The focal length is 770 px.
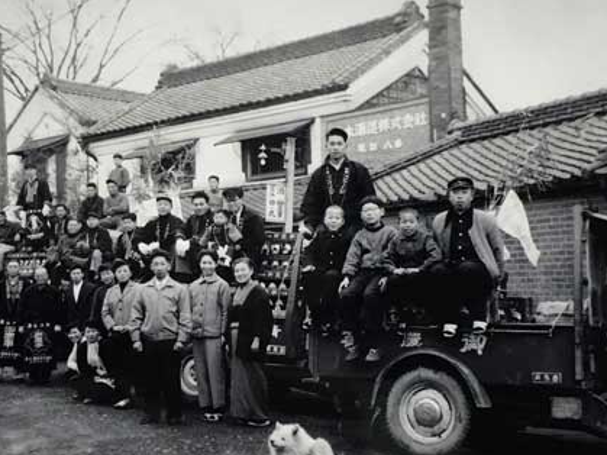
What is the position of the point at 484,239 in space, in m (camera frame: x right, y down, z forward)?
(1.62, 0.11, 6.97)

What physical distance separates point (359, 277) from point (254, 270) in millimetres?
2641

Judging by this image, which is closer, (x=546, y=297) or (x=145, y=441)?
(x=145, y=441)

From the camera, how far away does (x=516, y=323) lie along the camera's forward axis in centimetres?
659

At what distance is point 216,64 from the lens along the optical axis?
2565 cm

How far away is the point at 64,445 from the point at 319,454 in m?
2.96

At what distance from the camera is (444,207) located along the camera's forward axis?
12163mm

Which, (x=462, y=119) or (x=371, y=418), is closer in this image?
(x=371, y=418)

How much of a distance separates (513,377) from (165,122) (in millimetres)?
17390

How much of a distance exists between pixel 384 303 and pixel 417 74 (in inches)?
591

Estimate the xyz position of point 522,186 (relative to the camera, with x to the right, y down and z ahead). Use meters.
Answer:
(3.15, -0.59, 11.20)

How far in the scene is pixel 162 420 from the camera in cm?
867

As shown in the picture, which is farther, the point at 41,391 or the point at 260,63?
the point at 260,63

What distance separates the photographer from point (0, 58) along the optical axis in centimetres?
1923

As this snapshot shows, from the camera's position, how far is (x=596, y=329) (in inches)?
258

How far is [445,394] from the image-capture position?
22.5 feet

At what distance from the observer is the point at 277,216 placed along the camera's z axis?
12.6 metres

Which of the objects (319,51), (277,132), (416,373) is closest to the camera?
(416,373)

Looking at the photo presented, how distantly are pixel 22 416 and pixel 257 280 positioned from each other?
10.7ft

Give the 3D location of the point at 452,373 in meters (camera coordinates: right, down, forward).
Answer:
(1.32, 1.29, 6.85)

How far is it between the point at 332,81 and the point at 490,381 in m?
13.0

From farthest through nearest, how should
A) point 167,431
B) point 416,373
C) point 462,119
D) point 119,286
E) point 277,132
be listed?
point 277,132 → point 462,119 → point 119,286 → point 167,431 → point 416,373

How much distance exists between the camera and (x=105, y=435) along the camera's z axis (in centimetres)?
807
